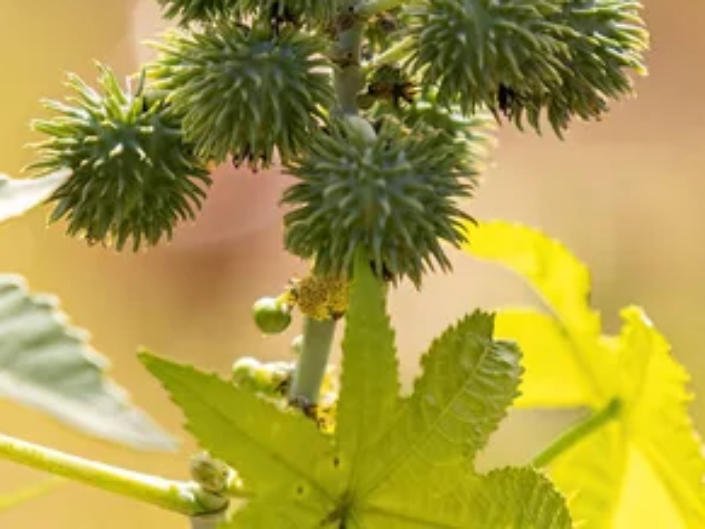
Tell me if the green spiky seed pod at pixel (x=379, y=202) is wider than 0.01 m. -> yes
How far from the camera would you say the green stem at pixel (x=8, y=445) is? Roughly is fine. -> 0.30 m
